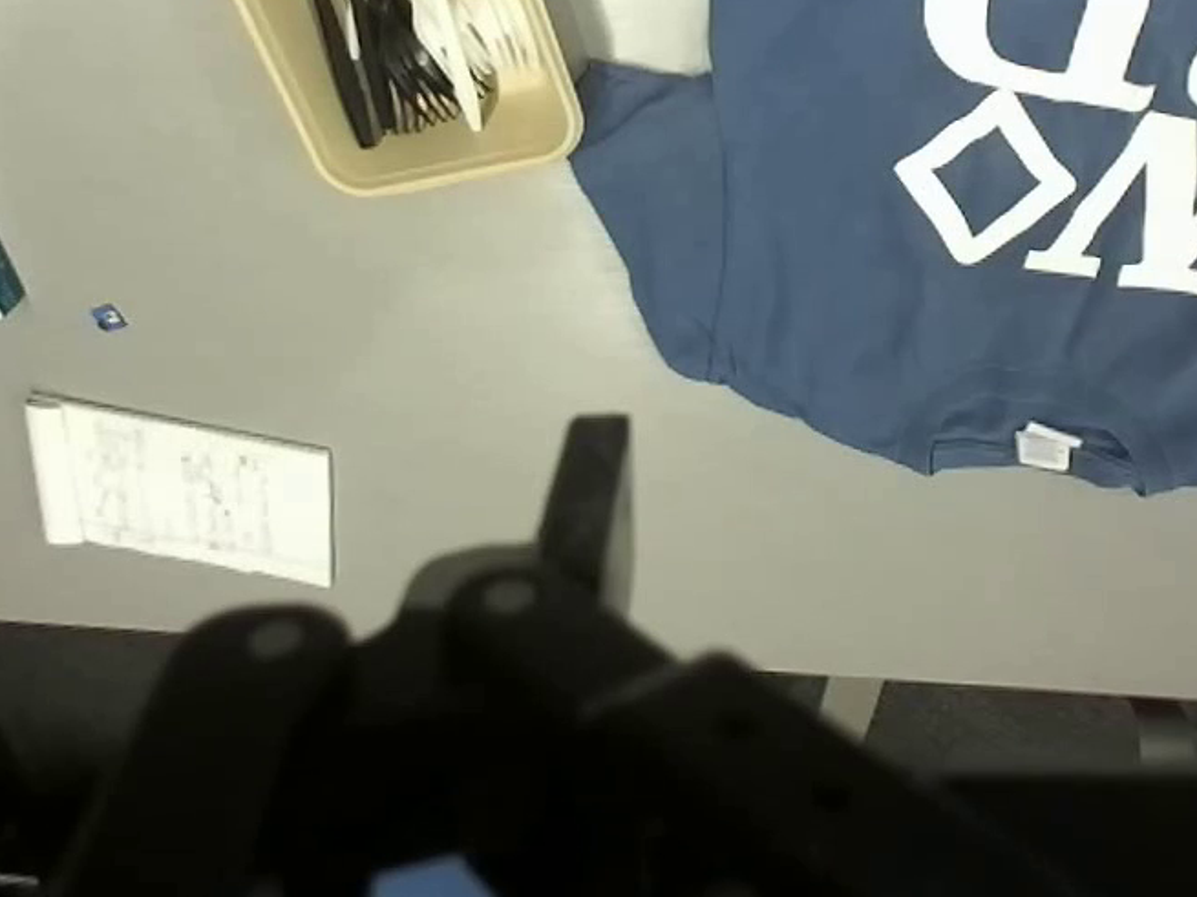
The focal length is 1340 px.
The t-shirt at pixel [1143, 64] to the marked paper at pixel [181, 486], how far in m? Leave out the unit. 0.702
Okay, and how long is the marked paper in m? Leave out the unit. 0.217
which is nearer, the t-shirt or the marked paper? t-shirt
